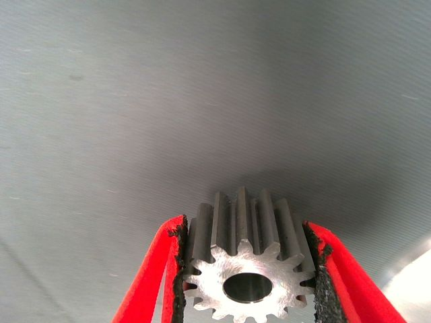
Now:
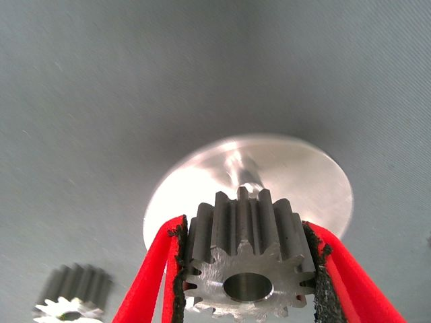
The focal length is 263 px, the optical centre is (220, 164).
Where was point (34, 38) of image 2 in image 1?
[318, 99]
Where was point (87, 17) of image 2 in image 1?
[393, 65]
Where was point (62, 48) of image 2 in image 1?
[347, 106]
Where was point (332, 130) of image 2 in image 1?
out of view
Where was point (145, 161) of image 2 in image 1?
[396, 228]
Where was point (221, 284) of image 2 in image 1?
moved
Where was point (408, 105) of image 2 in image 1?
out of view
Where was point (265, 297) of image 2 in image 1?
moved
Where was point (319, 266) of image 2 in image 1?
on the gripper
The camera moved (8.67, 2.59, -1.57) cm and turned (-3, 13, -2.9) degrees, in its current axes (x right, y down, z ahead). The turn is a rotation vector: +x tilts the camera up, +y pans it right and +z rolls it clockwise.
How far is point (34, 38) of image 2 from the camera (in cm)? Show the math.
Match in image 1: (318, 99)
Lens distortion: small
Corrected for the turn = (318, 99) rotated by (3, -13, 2.9) degrees = (258, 92)
Parallax in x = 258 − 34 = 224 px
Pixels from centre = 258 − 220 = 38 px
Depth = (focal length × move right − pixels from centre × move ahead) / parallax = (263 × 8.67 − 38 × (-1.57)) / 224 = (2280.21 − (-59.66)) / 224 = 2339.87 / 224 = 10.4 cm
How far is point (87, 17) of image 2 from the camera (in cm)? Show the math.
Match in image 1: (393, 65)
Lens distortion: small
Corrected for the turn = (393, 65) rotated by (3, -13, 2.9) degrees = (324, 68)
Parallax in x = 324 − 87 = 237 px
Pixels from centre = 324 − 220 = 104 px
Depth = (focal length × move right − pixels from centre × move ahead) / parallax = (263 × 8.67 − 104 × (-1.57)) / 237 = (2280.21 − (-163.28)) / 237 = 2443.49 / 237 = 10.3 cm
